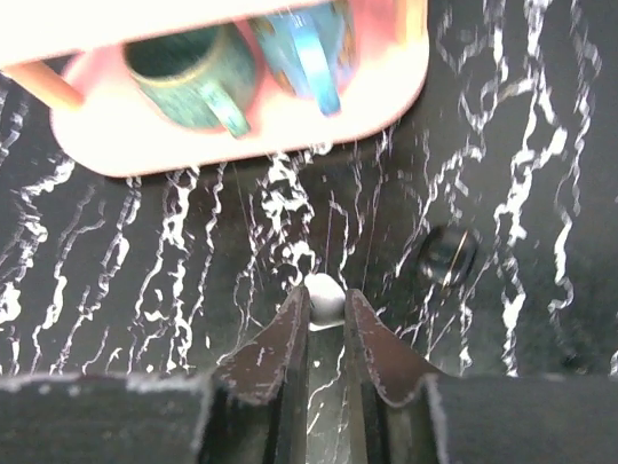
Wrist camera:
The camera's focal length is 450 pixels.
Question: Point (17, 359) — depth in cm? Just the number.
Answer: 44.5

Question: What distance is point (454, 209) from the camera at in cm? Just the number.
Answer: 39.7

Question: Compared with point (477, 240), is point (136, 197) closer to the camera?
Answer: no

